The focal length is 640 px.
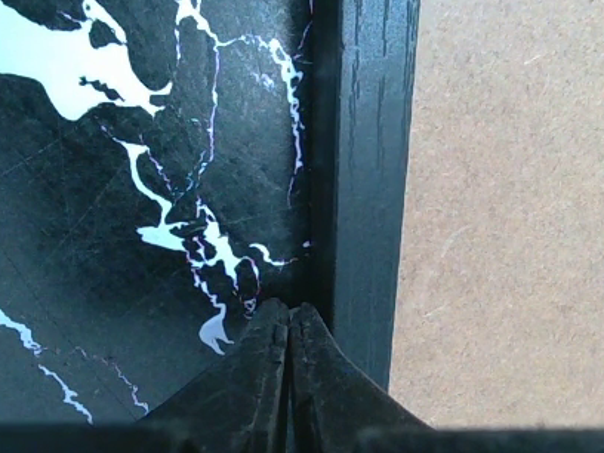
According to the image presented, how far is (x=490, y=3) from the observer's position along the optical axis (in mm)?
125

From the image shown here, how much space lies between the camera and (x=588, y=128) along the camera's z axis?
0.14 m

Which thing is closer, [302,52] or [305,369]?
[305,369]

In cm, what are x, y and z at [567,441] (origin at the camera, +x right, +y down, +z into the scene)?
(1.4, 1.1, 3.3)

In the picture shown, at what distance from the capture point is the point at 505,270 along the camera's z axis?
6.17 inches

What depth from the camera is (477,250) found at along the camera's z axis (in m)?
0.15

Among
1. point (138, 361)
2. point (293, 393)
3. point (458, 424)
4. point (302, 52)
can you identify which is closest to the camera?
point (293, 393)

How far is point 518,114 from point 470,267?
1.49 inches

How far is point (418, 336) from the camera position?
15.9 cm

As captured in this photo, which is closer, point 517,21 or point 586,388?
point 517,21

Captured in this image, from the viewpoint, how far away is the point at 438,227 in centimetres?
14.5

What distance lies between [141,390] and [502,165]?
0.317ft

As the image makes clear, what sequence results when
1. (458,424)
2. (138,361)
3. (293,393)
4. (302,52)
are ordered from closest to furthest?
1. (293,393)
2. (302,52)
3. (138,361)
4. (458,424)

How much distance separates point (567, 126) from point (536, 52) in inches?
0.79

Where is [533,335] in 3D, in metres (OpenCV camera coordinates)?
(0.062, 0.029, 0.170)

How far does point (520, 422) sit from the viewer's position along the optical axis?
18.5 cm

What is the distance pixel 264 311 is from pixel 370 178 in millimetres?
35

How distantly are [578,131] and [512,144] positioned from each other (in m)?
0.02

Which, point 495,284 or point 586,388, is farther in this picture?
point 586,388

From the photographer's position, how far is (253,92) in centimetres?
12.4

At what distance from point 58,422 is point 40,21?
0.289ft

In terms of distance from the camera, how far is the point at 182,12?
11.4cm

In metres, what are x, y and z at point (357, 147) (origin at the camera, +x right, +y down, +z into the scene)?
(0.011, -0.016, 0.128)
